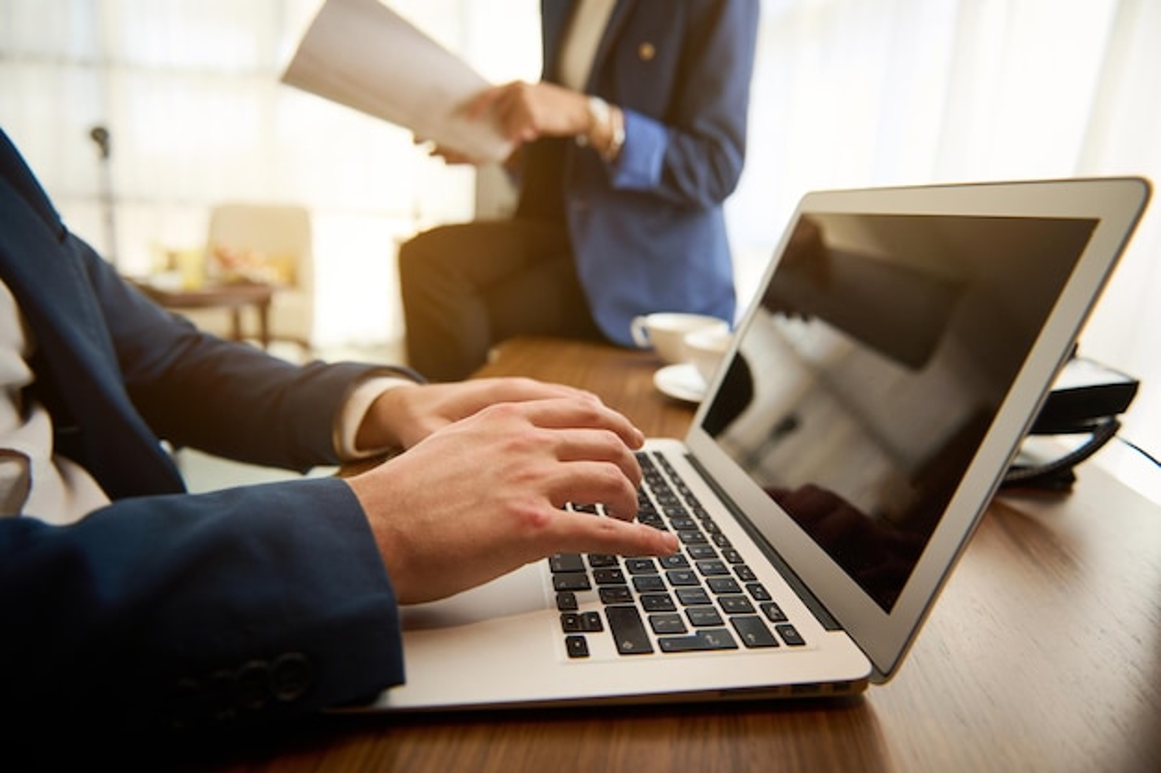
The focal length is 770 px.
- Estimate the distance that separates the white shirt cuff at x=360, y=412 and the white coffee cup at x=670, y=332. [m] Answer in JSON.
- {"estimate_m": 0.405}
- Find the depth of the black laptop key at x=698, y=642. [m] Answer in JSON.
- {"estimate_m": 0.319}
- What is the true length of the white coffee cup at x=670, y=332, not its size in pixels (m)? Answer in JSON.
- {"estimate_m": 0.109}
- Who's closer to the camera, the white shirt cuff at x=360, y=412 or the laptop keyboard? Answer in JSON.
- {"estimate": "laptop keyboard"}
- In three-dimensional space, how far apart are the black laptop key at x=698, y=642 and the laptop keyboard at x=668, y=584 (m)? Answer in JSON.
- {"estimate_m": 0.045}
